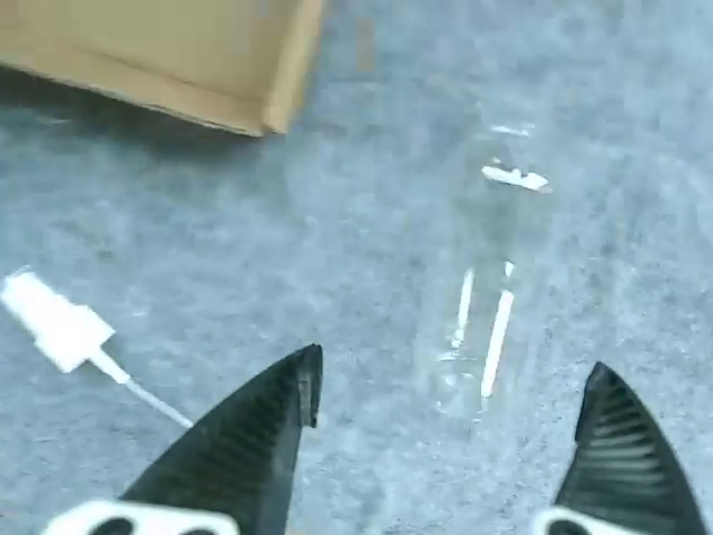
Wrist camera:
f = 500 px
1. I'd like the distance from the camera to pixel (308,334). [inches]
about 8.0 inches
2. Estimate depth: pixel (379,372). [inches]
about 8.3 inches
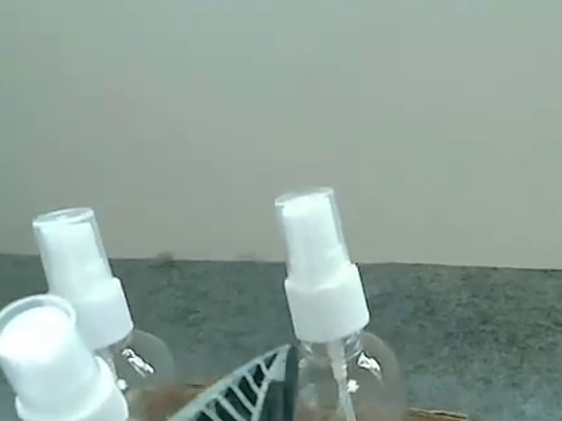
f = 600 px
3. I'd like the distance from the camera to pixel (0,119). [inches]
about 17.3 inches
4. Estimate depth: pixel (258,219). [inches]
about 16.2 inches
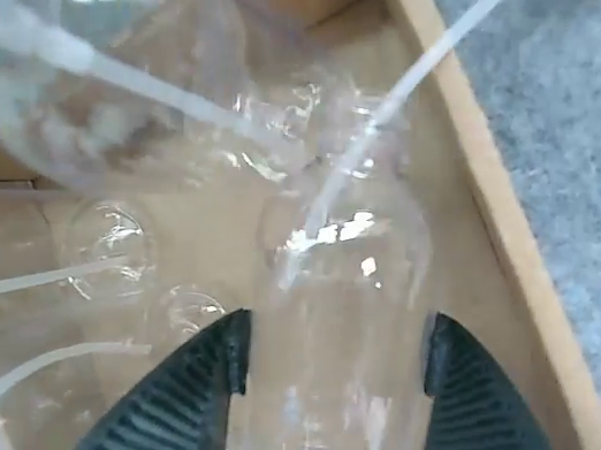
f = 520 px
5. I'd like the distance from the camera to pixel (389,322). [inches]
about 5.3 inches
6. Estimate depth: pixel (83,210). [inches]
about 7.2 inches
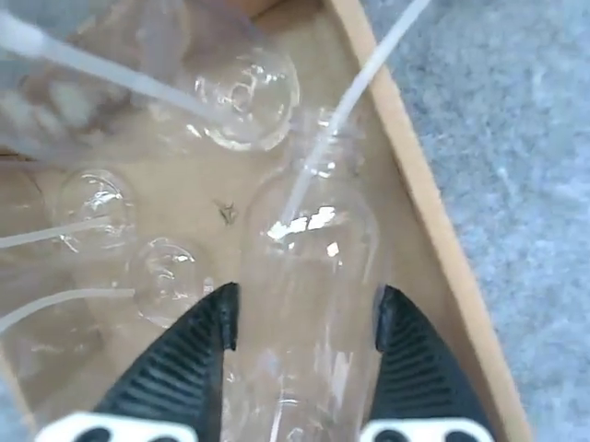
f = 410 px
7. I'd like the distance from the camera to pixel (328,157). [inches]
about 5.6 inches
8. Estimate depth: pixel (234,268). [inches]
about 6.2 inches
